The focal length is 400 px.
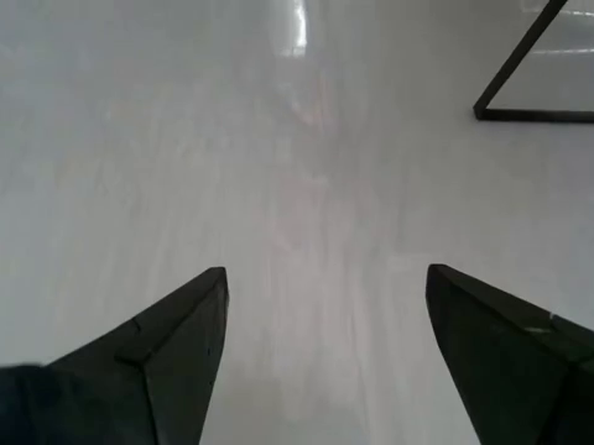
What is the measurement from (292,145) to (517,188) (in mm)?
158

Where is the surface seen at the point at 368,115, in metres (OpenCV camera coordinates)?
(0.051, -0.077, 0.291)

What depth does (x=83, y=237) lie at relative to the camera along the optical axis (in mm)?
231

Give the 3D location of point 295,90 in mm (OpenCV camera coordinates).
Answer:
(-1, -96, 294)

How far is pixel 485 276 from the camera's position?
24.8cm

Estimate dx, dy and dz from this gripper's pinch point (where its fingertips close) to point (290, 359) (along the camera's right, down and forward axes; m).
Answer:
(-0.013, 0.055, 0.107)

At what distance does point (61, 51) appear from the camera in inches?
11.32

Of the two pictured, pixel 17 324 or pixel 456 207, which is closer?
pixel 17 324

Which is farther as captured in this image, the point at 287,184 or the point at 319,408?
the point at 287,184

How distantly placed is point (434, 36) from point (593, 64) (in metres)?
0.137

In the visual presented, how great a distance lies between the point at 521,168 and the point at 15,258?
1.078ft

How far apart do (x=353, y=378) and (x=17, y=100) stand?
27.8cm

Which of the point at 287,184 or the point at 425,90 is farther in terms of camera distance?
the point at 425,90

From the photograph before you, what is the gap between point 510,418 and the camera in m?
0.074

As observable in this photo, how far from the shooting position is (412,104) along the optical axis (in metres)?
0.300

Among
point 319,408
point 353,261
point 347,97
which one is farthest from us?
point 347,97

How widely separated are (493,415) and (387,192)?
0.197m

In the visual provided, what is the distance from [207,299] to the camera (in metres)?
0.084

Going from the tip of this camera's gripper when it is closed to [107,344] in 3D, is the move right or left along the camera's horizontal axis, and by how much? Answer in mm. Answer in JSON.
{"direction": "left", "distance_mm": 40}

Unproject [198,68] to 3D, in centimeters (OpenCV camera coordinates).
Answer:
(-7.2, -11.3, 29.3)

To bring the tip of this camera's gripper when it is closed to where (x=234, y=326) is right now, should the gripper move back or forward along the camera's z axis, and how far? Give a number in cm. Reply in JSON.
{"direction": "forward", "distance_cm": 11.1}

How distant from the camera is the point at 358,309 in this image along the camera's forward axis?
0.231m

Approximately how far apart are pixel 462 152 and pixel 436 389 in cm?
16.2

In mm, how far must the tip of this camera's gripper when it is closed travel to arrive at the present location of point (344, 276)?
131

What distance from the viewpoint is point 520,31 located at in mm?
348

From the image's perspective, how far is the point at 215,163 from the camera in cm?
26.1

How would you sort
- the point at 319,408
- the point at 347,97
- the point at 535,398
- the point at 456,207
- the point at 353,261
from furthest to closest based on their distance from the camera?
the point at 347,97, the point at 456,207, the point at 353,261, the point at 319,408, the point at 535,398
